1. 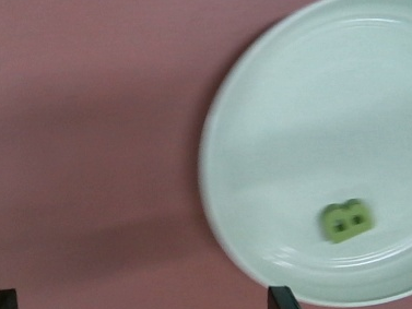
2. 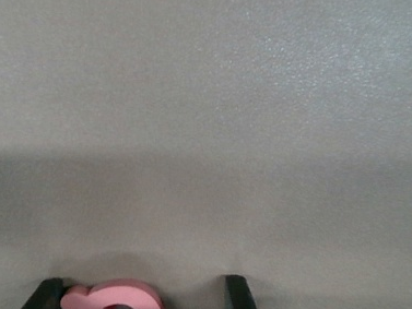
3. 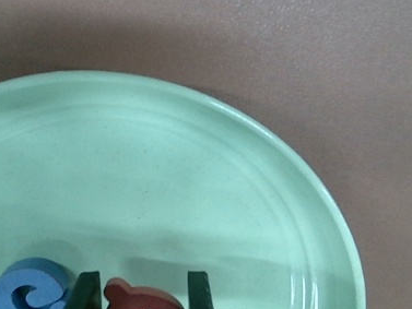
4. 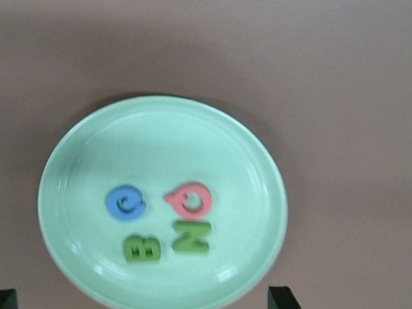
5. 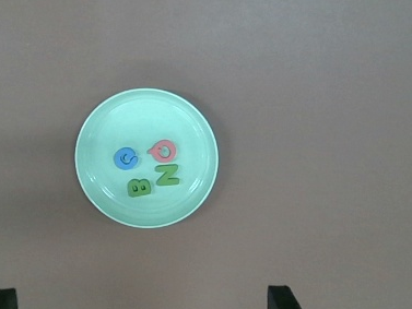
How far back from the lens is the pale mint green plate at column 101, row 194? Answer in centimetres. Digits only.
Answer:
60.0
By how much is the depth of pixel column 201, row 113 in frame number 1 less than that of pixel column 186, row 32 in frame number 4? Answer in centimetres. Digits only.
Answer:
4.9
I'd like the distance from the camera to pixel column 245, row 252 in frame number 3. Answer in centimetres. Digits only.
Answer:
17.3
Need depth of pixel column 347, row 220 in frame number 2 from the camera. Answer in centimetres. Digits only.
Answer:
15.8
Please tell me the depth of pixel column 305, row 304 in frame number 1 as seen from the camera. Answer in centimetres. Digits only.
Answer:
31.4
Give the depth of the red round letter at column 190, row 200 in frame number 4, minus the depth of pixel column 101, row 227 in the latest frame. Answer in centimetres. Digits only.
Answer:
-26.6
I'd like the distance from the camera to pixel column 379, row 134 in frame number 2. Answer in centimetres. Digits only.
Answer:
15.6
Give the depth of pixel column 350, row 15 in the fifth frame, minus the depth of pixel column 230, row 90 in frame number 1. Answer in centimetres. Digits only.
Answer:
34.1
